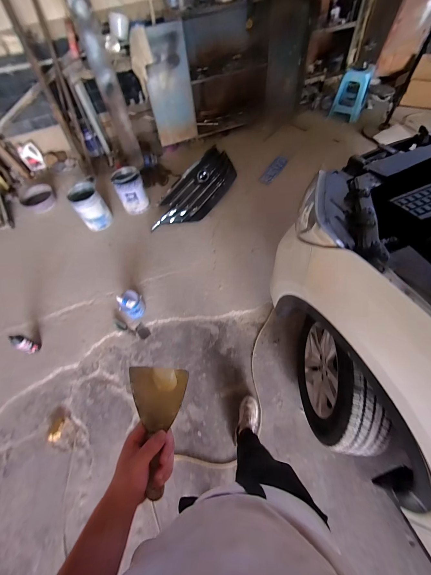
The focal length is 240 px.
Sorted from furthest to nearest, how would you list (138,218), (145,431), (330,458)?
(138,218) → (330,458) → (145,431)

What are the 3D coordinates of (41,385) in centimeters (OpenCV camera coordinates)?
(-121.3, 68.1, 164.1)

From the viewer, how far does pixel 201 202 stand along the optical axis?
2326 millimetres

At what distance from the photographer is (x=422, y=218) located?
916 mm

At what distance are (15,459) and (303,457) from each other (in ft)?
5.50

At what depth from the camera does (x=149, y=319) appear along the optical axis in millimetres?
1821

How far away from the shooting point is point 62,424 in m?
1.45

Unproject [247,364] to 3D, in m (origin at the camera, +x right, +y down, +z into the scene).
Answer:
(0.216, 0.516, 1.585)

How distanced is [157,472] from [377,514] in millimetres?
1457

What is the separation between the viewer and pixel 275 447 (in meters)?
1.36

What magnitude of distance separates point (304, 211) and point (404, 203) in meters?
0.44

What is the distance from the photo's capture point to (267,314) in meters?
1.74

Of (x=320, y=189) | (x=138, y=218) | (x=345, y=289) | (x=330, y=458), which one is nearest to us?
(x=345, y=289)

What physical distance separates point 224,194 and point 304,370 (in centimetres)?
187.5

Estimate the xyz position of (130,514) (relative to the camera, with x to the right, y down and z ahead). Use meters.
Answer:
(-0.129, 0.344, 0.356)

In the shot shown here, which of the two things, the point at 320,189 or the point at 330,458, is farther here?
the point at 330,458

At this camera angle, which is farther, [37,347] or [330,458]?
[37,347]

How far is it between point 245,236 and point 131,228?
1.12 metres

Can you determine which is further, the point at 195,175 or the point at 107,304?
the point at 195,175

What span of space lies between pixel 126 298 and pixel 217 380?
0.88 meters

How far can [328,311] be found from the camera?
839 mm

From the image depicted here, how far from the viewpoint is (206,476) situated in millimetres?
1305

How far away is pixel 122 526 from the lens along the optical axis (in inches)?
13.72
